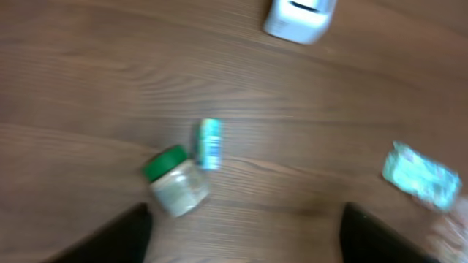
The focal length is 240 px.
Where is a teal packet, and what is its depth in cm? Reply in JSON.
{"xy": [421, 176], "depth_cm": 48.1}
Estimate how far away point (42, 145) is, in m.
0.334
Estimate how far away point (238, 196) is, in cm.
39.5
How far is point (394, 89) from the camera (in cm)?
49.9
